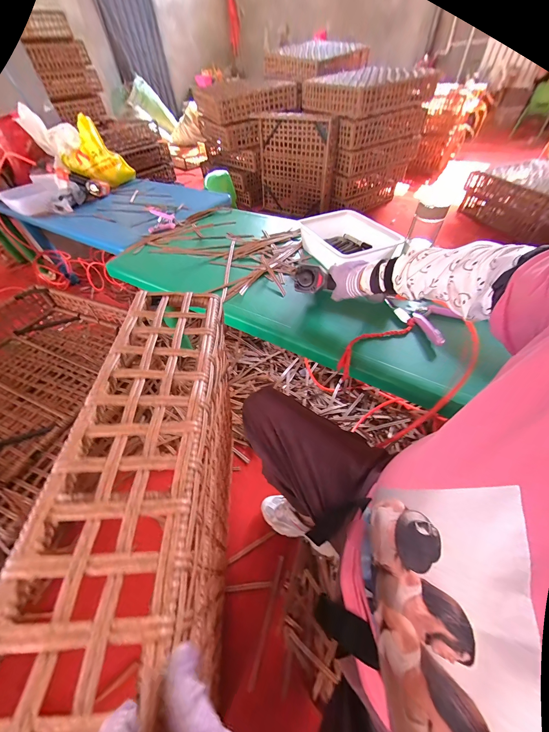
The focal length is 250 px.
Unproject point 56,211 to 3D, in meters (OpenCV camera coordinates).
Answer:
(-0.948, -0.674, 1.108)

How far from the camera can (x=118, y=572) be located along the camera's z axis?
19.2 cm

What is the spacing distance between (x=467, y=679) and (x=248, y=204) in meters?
2.731

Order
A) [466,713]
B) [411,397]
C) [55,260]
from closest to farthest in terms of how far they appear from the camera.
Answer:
1. [466,713]
2. [411,397]
3. [55,260]

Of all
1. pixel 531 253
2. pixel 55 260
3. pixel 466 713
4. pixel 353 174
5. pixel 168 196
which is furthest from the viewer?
pixel 353 174

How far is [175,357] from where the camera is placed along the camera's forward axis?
1.096 ft

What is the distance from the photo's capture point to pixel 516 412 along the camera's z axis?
17.8cm

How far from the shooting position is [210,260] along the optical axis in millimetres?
823

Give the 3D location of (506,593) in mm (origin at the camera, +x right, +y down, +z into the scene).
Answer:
(130, 127, 143)

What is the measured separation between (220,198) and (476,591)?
1.439 metres

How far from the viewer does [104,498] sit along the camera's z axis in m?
0.222

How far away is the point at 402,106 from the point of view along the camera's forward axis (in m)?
1.410

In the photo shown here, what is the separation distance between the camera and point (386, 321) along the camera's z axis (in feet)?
1.880

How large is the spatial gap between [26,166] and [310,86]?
5.435 ft

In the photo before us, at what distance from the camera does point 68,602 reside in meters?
0.179

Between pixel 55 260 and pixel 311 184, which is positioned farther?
pixel 311 184

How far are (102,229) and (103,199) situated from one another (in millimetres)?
394

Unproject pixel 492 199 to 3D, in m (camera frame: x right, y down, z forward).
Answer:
(1.442, -1.099, 1.685)

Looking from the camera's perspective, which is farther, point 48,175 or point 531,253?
point 48,175

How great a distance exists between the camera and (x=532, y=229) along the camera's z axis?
1462mm

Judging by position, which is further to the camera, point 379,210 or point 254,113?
point 379,210

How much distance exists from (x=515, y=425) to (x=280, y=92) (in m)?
2.520

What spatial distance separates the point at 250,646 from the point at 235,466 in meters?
0.420
